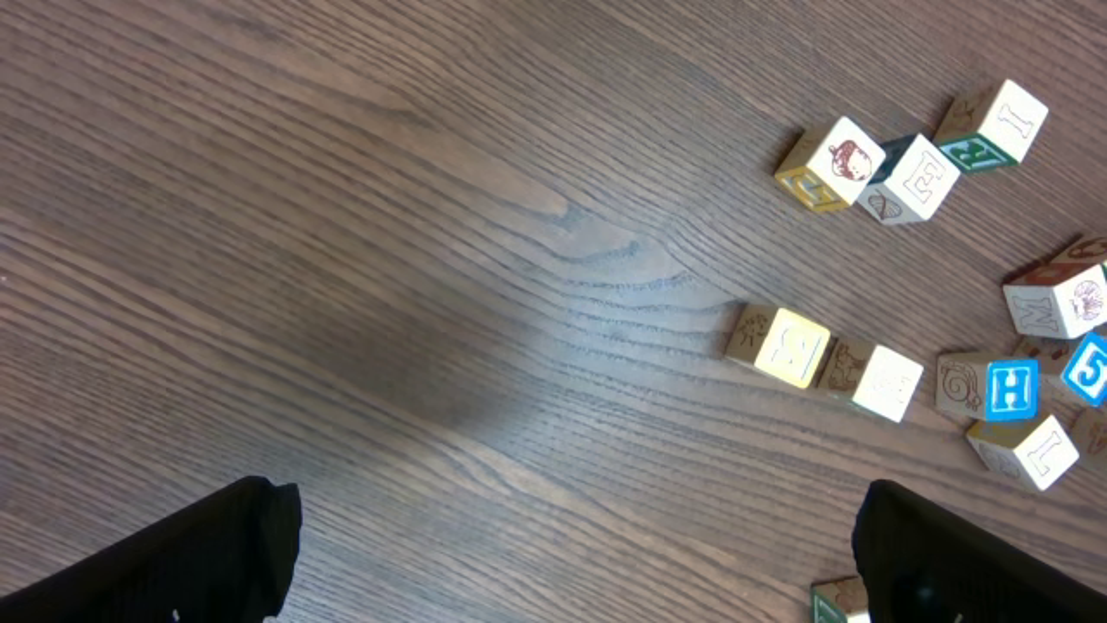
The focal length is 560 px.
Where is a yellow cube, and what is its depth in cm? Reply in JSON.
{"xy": [779, 343], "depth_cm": 26.1}
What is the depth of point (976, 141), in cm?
27.6
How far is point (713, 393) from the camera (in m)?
0.29
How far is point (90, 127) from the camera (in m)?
0.23
